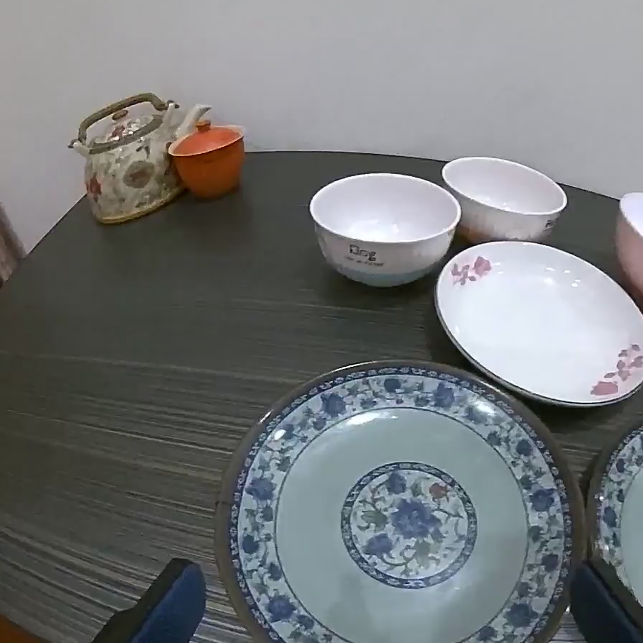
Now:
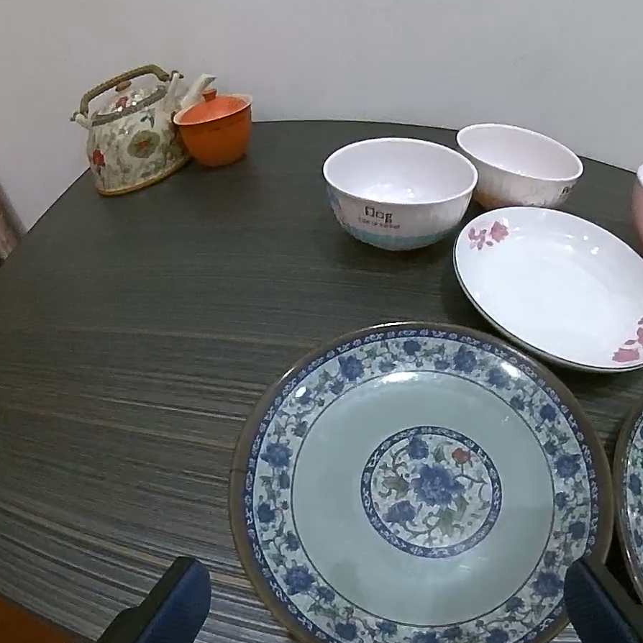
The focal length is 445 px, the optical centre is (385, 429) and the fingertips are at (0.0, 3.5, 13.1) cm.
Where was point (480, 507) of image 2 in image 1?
[455, 540]
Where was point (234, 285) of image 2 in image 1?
[224, 319]
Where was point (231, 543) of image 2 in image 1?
[217, 572]
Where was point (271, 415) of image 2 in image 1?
[256, 450]
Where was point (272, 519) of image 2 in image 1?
[256, 550]
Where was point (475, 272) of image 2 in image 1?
[456, 309]
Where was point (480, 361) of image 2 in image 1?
[458, 398]
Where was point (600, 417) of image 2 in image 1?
[577, 450]
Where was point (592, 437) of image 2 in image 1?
[567, 472]
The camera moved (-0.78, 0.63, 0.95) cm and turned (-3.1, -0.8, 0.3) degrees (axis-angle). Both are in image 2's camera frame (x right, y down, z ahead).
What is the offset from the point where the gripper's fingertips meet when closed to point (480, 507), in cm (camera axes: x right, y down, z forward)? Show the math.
Match in image 1: (455, 540)
Lens distortion: small
Without the rotation = (455, 540) rotated by (3.1, 0.8, -0.3) degrees = (461, 515)
Shift in x = 461 - 480 = -19 px
Pixels from centre = 461 - 385 = 76 px
Depth = (focal length × move right - pixels from centre × move ahead) / shift = (445 × (-0.78) - 76 × 0.95) / (-19) = (-347.1 - 72.2) / (-19) = -419.3 / (-19) = 22.1 cm
Right of the camera ≈ 4.8 cm
Down from the camera ≈ 4.0 cm
Offset = (right, down, depth) - fingertips = (4.8, 4.0, 22.1) - (0.0, 3.5, 13.1) = (4.8, 0.5, 9.0) cm
Between the fingers? no
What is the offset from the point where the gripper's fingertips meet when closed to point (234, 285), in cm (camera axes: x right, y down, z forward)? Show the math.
Match in image 1: (224, 319)
Lens distortion: too large to triangulate
Depth ≈ 29.8 cm
Right of the camera ≈ -10.9 cm
Down from the camera ≈ -10.5 cm
Offset = (right, down, depth) - fingertips = (-10.9, -10.5, 29.8) - (0.0, 3.5, 13.1) = (-10.9, -14.0, 16.7) cm
Between the fingers? no
